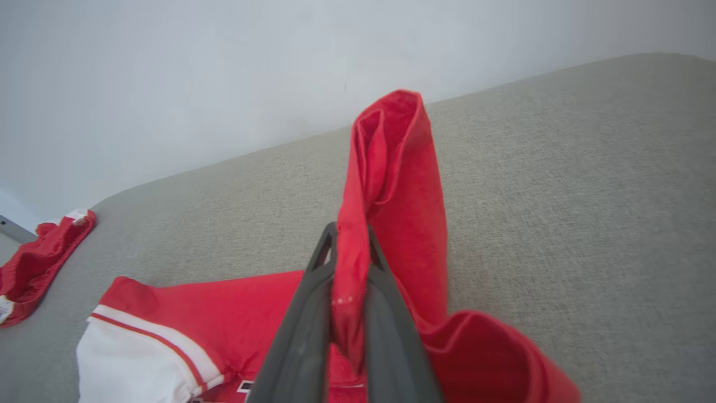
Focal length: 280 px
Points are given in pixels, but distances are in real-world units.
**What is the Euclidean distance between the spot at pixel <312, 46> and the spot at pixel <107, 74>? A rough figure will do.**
42cm.

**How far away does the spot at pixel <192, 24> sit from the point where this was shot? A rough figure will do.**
44cm.

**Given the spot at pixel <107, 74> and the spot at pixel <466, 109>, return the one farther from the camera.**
The spot at pixel <107, 74>.

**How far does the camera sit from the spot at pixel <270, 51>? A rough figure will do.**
46cm.

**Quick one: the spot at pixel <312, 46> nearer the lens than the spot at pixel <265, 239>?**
No.

